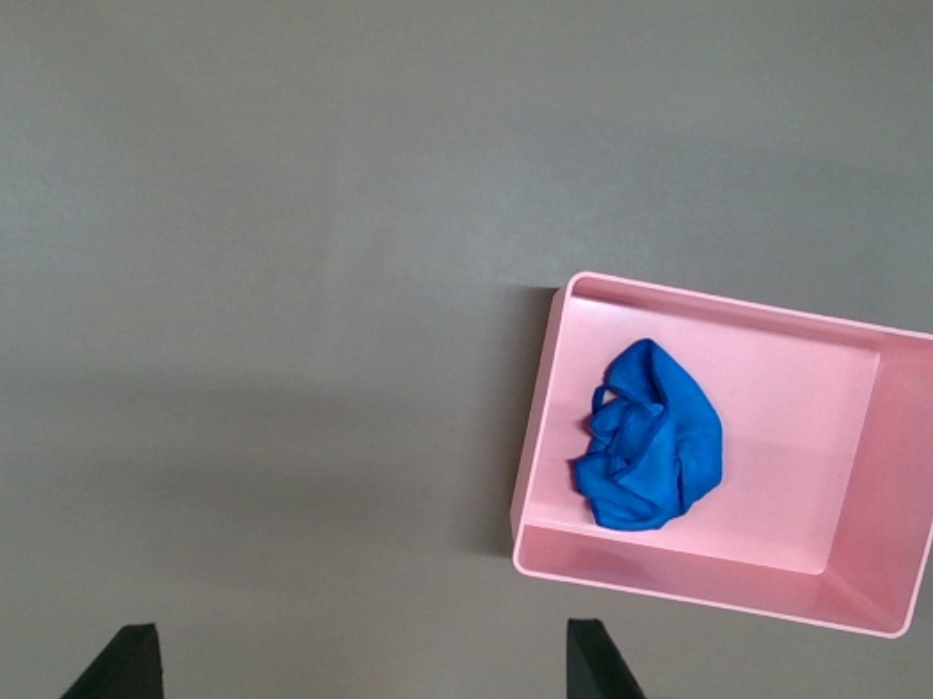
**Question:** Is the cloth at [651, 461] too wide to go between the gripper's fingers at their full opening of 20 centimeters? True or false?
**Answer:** false

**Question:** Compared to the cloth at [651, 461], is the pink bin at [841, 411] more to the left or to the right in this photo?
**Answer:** right

